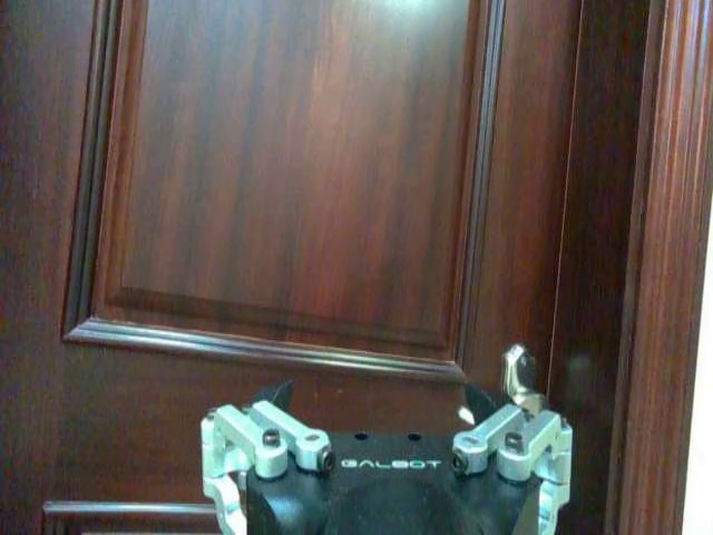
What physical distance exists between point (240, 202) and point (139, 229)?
10.3 cm

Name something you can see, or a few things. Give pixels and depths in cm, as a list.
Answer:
- door panel (302, 167): 41.0 cm

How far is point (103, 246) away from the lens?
367 millimetres

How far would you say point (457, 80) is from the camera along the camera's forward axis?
45.0 centimetres

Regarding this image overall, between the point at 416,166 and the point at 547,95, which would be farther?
the point at 547,95

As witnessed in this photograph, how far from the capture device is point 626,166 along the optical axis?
1.321 ft

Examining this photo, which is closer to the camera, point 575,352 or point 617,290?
point 617,290

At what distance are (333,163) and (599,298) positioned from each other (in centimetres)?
33.3

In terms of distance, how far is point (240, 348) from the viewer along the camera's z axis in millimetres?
397

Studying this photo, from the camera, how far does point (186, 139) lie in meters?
0.383

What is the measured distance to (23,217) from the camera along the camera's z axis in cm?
35.1

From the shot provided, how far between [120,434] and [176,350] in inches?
3.29

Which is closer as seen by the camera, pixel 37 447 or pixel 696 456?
pixel 37 447

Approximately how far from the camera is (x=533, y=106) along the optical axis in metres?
0.474

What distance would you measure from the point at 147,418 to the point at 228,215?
18.2 centimetres

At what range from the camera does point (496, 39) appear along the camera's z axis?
18.16 inches

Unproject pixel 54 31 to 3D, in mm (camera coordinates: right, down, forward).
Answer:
(-303, -178, 355)

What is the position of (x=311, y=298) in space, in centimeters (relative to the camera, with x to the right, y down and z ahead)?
(-5.6, 2.3, 41.4)
